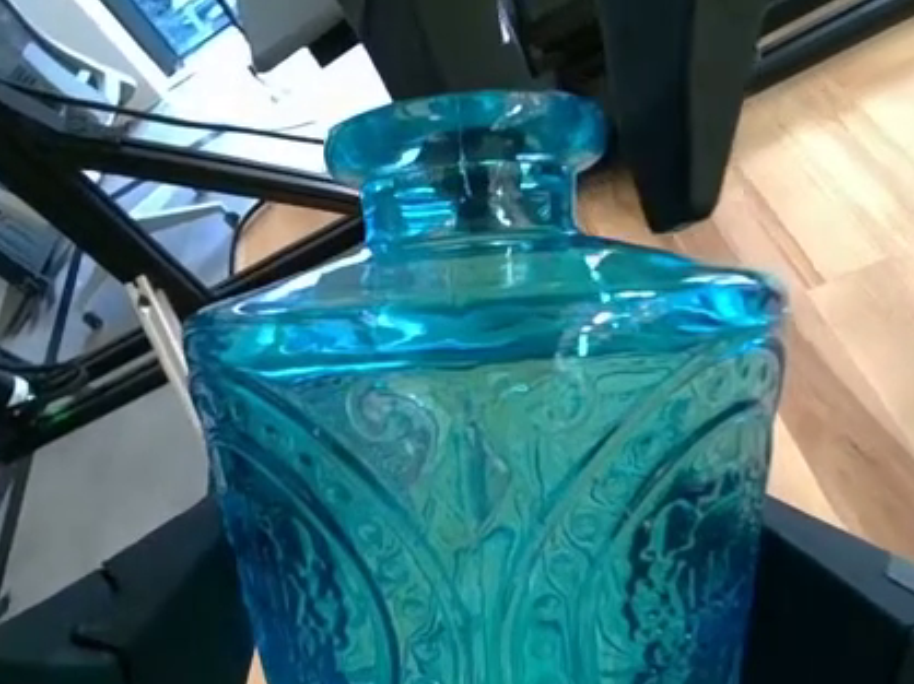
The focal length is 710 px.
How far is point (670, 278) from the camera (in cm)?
6.7
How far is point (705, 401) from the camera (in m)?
0.067
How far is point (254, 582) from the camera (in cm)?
7.8
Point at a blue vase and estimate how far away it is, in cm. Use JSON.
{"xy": [488, 396], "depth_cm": 6.4}
